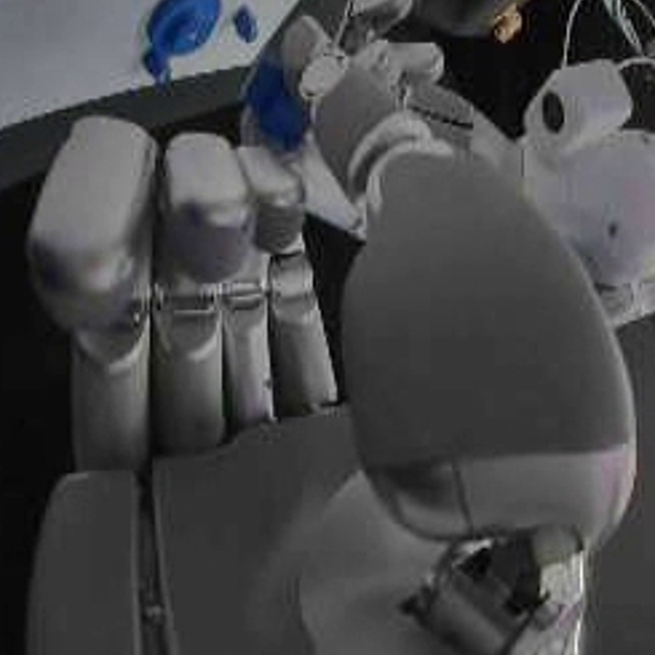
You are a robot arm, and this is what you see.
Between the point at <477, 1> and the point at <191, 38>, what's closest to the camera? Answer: The point at <191, 38>.
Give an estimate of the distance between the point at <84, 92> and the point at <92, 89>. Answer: 0.7 centimeters.
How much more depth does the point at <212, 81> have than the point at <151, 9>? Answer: 16.8 centimeters.
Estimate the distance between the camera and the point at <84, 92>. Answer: 20.9 centimeters.
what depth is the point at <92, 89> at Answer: 21.3 centimeters.
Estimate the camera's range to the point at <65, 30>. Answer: 14.6 centimeters.
